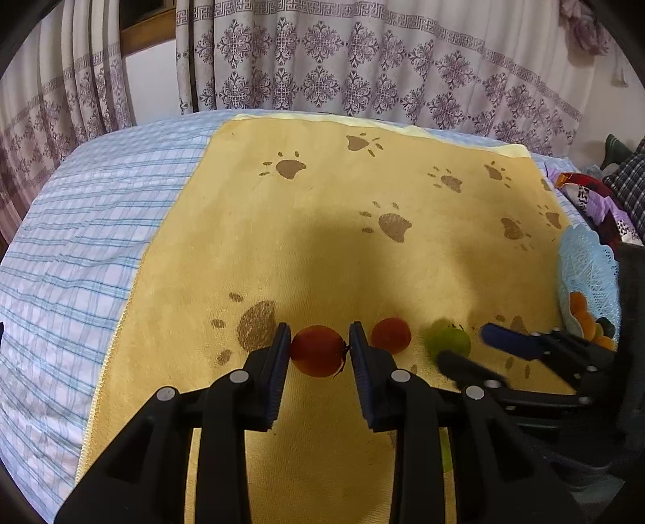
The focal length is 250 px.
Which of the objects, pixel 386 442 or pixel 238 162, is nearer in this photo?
pixel 386 442

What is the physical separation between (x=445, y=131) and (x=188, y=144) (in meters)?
0.543

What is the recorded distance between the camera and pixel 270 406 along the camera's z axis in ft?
0.229

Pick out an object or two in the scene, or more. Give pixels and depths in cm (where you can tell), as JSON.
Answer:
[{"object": "bed", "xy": [60, 282]}, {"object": "blue lacy basket", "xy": [588, 265]}, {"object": "blue checked sheet", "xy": [81, 225]}, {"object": "smaller red fruit", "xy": [390, 335], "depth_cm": 16.5}]

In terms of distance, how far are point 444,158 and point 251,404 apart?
0.440m

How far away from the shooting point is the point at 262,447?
5.00 inches

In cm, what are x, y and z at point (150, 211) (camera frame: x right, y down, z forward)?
(-21.6, -7.1, 25.7)

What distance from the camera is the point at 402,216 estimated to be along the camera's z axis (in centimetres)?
26.6

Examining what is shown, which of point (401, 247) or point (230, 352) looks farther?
point (401, 247)

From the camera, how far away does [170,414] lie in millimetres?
54

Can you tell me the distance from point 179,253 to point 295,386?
0.160m

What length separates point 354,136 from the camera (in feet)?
1.183

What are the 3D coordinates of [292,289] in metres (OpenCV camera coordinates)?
(-0.022, 0.018, 0.199)

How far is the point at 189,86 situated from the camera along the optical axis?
1.587 ft

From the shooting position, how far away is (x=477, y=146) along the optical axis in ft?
1.352

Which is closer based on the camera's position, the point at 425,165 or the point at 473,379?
the point at 473,379

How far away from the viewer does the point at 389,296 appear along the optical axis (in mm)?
203

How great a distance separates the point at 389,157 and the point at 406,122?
0.460 metres
